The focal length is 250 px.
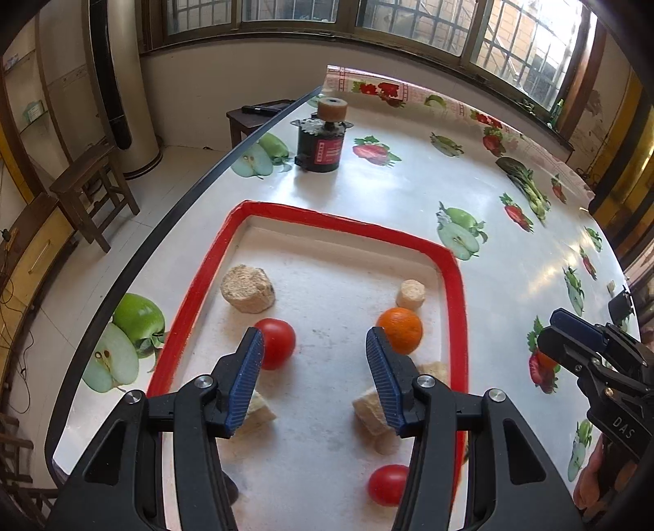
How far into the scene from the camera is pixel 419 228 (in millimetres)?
267

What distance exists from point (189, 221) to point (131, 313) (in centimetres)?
9.8

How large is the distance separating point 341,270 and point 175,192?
5.006 feet

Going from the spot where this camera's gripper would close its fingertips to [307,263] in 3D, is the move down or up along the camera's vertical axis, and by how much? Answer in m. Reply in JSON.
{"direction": "up", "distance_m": 0.039}

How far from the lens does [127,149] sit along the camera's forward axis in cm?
124.8

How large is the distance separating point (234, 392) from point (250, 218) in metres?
0.181

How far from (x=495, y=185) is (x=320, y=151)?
1.113 ft

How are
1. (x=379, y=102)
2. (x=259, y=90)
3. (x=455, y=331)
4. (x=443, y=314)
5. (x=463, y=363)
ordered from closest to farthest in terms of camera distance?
1. (x=463, y=363)
2. (x=455, y=331)
3. (x=443, y=314)
4. (x=379, y=102)
5. (x=259, y=90)

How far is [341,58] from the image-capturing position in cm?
93.1

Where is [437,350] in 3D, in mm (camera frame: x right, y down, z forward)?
(104, 69, 186)

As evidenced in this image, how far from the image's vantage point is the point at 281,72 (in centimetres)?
106.4

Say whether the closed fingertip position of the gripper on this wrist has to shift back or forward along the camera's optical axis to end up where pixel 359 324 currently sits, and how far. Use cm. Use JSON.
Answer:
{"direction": "forward", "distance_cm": 6.1}

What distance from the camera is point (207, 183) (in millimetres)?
252

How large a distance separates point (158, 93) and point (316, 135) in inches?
72.50

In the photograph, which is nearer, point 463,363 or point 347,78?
point 463,363

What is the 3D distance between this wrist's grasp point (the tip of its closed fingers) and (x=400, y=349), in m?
0.071

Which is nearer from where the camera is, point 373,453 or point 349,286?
point 373,453

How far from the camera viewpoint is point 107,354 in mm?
138

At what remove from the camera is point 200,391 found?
6.9cm

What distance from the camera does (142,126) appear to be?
4.027ft

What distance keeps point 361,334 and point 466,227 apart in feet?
0.694

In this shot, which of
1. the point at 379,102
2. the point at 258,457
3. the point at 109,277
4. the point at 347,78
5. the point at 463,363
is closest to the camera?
the point at 258,457

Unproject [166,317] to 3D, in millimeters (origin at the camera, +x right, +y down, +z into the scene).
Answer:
(-118, 40, 175)

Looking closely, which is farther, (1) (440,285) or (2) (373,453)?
(1) (440,285)

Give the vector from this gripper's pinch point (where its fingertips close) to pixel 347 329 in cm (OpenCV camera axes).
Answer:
(2.6, 1.2, 5.8)

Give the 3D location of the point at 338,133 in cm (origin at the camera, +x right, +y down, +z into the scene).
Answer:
(2.9, -16.0, 26.8)

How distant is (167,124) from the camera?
57.47 inches
